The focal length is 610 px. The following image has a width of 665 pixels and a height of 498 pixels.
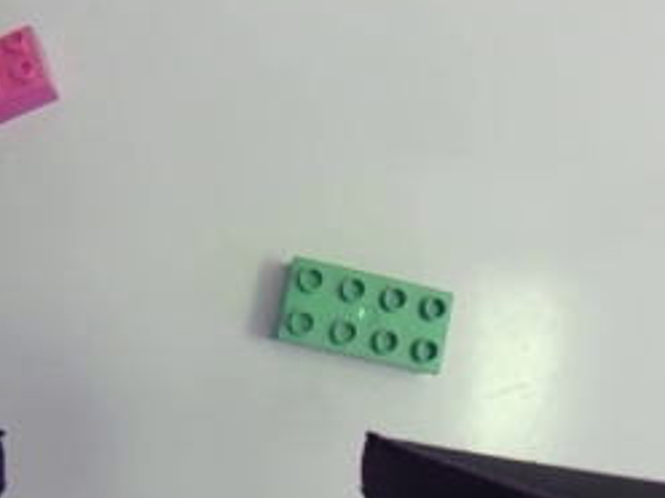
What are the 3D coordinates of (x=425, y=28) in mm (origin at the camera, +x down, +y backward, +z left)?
(-102, -271, -47)

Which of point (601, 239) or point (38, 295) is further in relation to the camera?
point (601, 239)

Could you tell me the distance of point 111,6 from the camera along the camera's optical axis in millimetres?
250

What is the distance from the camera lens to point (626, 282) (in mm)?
265

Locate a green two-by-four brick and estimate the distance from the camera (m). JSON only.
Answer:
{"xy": [368, 311], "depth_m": 0.223}

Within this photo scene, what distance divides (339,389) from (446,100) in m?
0.13

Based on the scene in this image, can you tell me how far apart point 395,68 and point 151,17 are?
0.11 metres

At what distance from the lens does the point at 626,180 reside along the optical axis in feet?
0.90

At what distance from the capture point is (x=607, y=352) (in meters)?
0.26

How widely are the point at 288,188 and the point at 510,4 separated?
0.502 feet

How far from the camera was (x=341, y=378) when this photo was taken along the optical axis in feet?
0.78

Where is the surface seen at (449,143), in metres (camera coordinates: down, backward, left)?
(-0.046, -0.262, -0.052)

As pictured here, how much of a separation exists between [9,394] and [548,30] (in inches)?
11.86

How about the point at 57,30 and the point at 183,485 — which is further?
the point at 57,30

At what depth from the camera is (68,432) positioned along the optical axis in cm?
21.5

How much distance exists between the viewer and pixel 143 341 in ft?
0.74

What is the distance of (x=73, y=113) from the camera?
0.24m

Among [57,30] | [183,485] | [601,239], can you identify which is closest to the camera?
[183,485]
